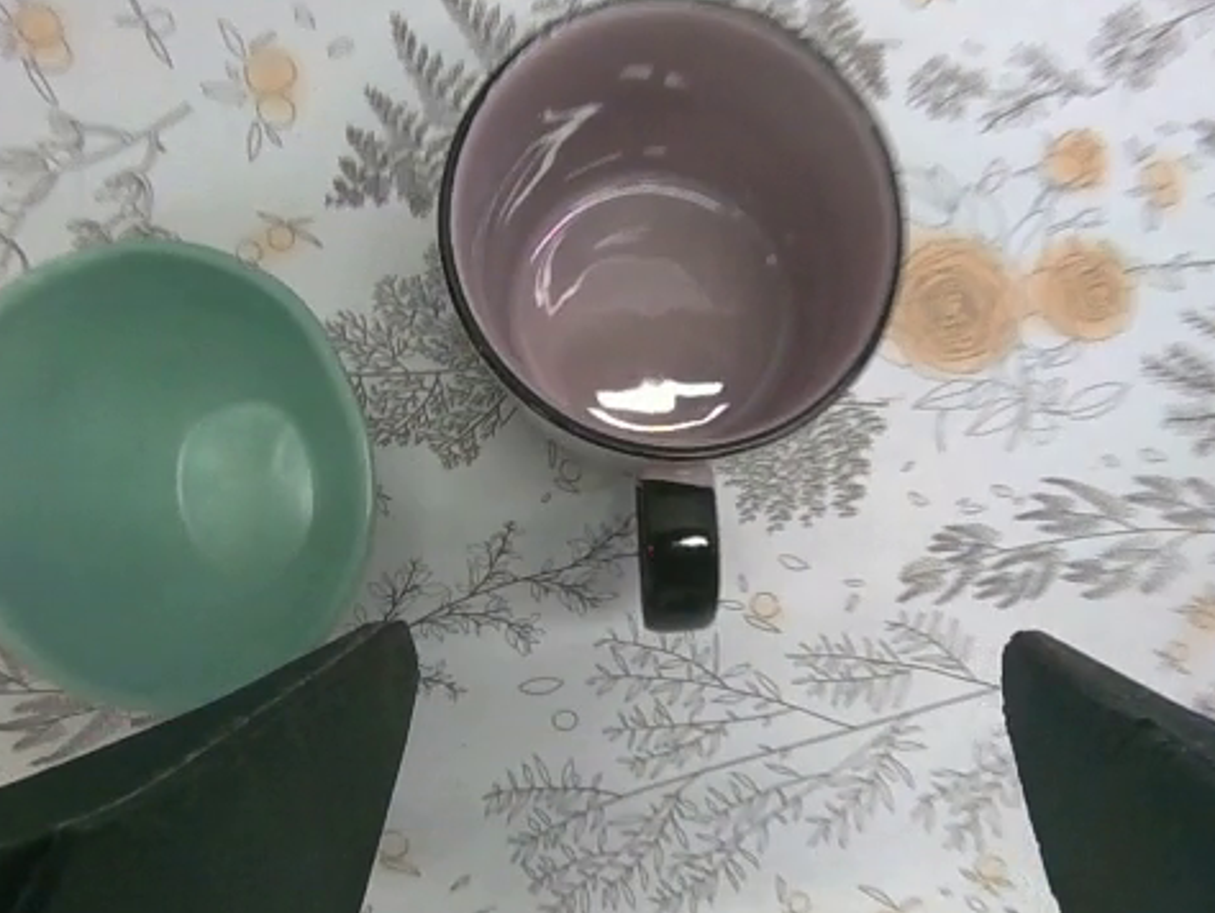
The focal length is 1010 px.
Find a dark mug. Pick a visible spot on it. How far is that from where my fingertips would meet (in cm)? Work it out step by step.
Where the fingertips would meet: pixel (706, 651), depth ≈ 14.9 cm
Dark mug: pixel (672, 226), depth ≈ 27.2 cm
Forward = object depth - fingertip depth = 27.2 - 14.9 = 12.3 cm
Right of the fingertips ≈ -1.0 cm
Down from the fingertips ≈ -10.0 cm
Distance = sqrt(forward^2 + right^2 + down^2) = sqrt(12.3^2 + (-1.0)^2 + (-10.0)^2) = 15.9 cm
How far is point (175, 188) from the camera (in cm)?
26.0
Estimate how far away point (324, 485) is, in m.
0.254
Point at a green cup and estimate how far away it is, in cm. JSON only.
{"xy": [147, 470], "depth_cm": 24.7}
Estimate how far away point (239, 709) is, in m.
0.107
